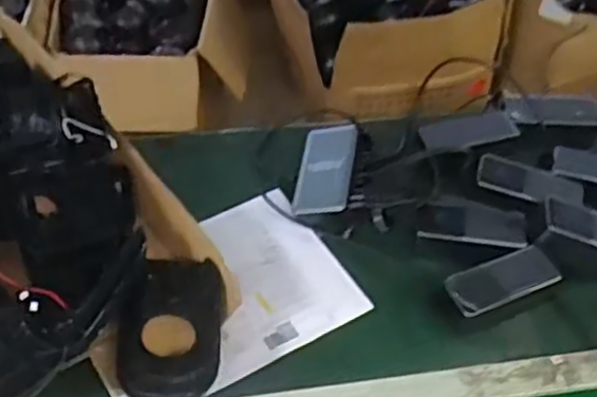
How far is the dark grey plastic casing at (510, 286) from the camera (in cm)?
81.5
